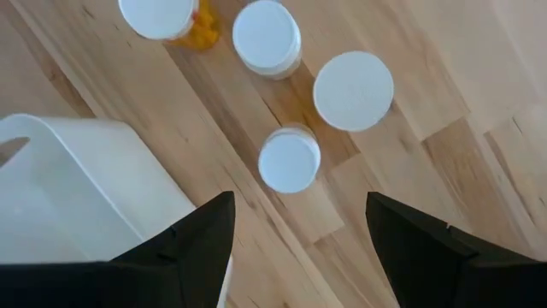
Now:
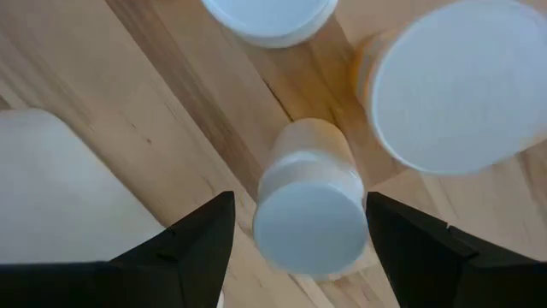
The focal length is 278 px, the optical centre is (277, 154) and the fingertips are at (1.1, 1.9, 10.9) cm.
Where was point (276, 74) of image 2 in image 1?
[271, 96]
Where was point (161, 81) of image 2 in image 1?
[198, 100]
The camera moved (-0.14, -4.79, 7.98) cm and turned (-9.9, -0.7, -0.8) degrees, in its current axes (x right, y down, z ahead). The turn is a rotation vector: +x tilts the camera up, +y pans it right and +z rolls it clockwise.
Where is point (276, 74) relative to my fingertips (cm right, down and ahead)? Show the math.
In image 1: (271, 96)
Lens distortion: small
Corrected for the turn = (271, 96) rotated by (9.9, 0.7, 0.8) degrees = (275, 43)
Parallax in y = 43 − 74 = -31 px
Pixels from centre = 43 − 154 = -111 px
Depth = (focal length × move down − pixels from centre × move ahead) ÷ parallax = (278 × (-4.79) − (-111) × 7.98) ÷ (-31) = (-1331.62 − (-885.78)) ÷ (-31) = -445.84 ÷ (-31) = 14.4 cm
Right of the camera = (x − centre x) × depth ÷ focal length = (276 − 277) × 14.4 ÷ 278 = -0.1 cm
Down from the camera = (y − centre y) × depth ÷ focal length = (74 − 154) × 14.4 ÷ 278 = -4.1 cm
Offset = (right, down, depth) − fingertips = (-0.1, -4.1, 14.4) − (1.1, 1.9, 10.9) = (-1.2, -6.0, 3.5) cm
Between the fingers? no
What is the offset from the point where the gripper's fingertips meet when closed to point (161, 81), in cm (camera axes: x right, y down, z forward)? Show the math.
In image 1: (198, 100)
Lens distortion: small
Corrected for the turn = (198, 100) rotated by (9.9, 0.7, 0.8) degrees = (199, 47)
Parallax in x = 199 − 161 = 38 px
Pixels from centre = 199 − 277 = -78 px
Depth = (focal length × move right − pixels from centre × move ahead) ÷ parallax = (278 × (-0.14) − (-78) × 7.98) ÷ 38 = (-38.92 − (-622.44)) ÷ 38 = 583.52 ÷ 38 = 15.4 cm
Right of the camera = (x − centre x) × depth ÷ focal length = (161 − 277) × 15.4 ÷ 278 = -6.4 cm
Down from the camera = (y − centre y) × depth ÷ focal length = (81 − 154) × 15.4 ÷ 278 = -4.0 cm
Offset = (right, down, depth) − fingertips = (-6.4, -4.0, 15.4) − (1.1, 1.9, 10.9) = (-7.5, -5.9, 4.5) cm
Between the fingers? no
